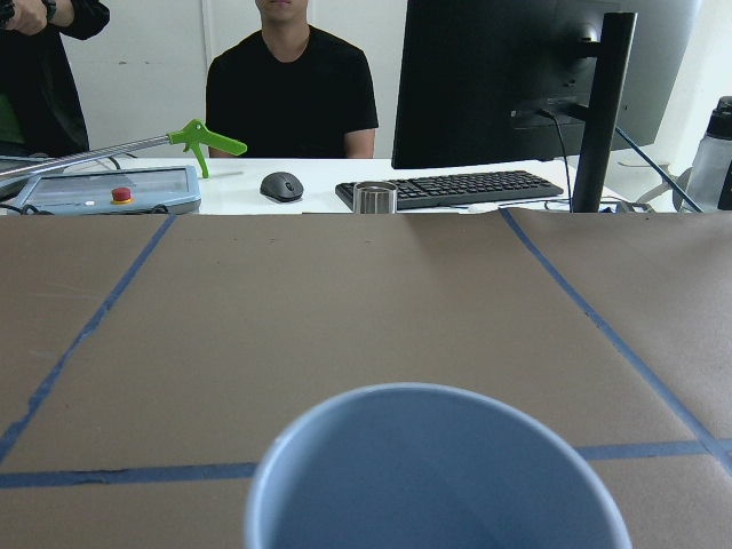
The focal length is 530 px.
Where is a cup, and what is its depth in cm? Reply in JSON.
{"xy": [374, 197], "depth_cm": 67.8}
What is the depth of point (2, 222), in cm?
59.1
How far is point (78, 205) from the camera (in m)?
0.863
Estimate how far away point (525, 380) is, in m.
0.358
